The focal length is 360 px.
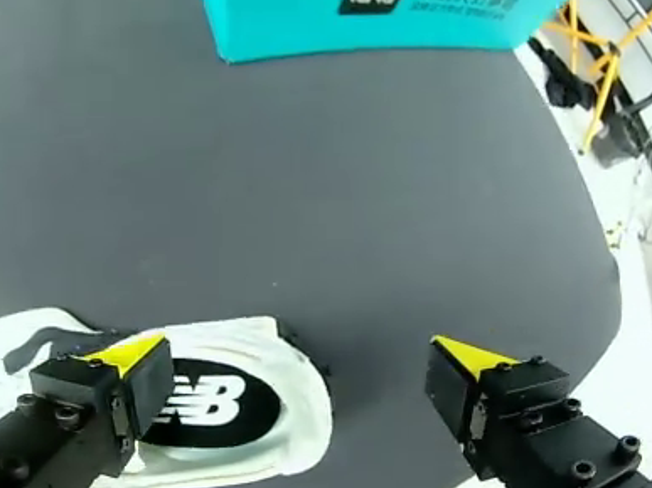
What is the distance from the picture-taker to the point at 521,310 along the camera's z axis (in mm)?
297

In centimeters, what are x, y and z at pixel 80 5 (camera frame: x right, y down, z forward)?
(-26.2, -25.3, 25.0)

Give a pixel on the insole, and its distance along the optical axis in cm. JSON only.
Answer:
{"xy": [191, 404], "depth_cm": 18.0}

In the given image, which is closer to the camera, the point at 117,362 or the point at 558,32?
the point at 117,362

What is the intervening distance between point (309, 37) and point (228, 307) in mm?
231

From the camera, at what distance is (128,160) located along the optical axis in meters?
0.236

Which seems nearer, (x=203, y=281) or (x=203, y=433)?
(x=203, y=433)

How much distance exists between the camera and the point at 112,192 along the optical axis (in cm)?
22.8

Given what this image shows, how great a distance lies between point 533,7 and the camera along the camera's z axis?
292 millimetres

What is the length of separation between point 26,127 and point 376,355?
35.0cm

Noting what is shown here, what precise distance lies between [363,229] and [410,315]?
2.99 inches

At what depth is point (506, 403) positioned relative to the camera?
0.068m

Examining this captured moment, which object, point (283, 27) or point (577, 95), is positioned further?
point (577, 95)

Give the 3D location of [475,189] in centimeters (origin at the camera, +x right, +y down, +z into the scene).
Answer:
(14.1, -4.9, 31.1)

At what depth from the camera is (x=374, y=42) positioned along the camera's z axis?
306 millimetres

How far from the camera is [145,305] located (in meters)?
0.220

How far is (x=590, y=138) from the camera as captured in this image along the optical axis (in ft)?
4.966

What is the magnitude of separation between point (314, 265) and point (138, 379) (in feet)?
0.581
